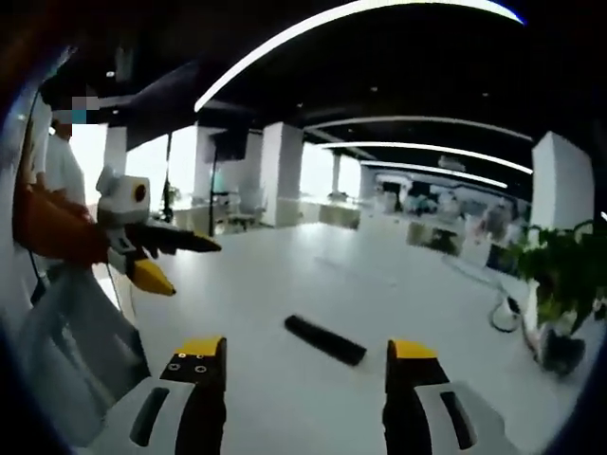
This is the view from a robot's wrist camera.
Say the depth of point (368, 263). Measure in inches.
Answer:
26.9
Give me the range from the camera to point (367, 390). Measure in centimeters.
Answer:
20.8
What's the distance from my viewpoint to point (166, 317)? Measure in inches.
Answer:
11.7
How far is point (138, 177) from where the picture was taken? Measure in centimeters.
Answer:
17.7
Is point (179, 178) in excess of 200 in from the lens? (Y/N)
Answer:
N
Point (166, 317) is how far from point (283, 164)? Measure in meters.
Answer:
3.958
